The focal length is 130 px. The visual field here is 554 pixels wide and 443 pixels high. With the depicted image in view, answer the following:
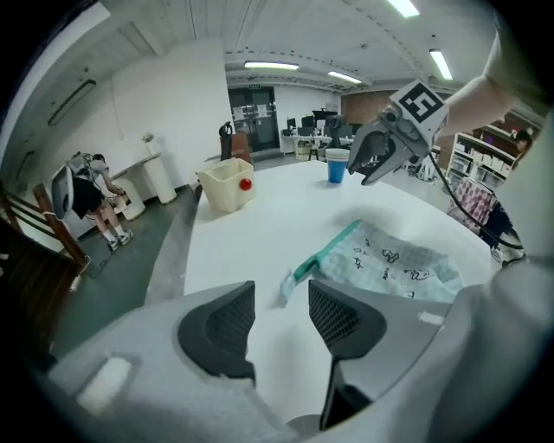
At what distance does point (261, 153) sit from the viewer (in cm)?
455.6

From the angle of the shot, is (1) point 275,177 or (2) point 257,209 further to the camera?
(1) point 275,177

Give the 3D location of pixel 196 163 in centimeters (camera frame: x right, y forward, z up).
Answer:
(-142.0, 195.8, 93.1)

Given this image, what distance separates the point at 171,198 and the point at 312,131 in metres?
3.324

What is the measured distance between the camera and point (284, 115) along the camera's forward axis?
4012 millimetres

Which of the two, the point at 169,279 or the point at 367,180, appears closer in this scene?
the point at 367,180

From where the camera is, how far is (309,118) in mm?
2833

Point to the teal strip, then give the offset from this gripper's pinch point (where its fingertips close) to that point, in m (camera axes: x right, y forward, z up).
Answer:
(318, 256), offset (0.045, 0.055, 0.001)

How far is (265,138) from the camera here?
4.419m

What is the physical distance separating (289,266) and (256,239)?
3.26 inches

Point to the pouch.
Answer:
[398, 264]

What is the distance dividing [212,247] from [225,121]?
2.423 m

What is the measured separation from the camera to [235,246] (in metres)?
0.223

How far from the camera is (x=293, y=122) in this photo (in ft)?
11.793

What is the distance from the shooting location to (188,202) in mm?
1658

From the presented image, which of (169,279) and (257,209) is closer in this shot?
(257,209)

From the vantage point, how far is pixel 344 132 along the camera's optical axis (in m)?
1.936

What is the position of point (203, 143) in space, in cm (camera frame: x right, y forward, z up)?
(-125.5, 183.9, 124.7)

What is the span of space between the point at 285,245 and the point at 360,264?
0.116 m
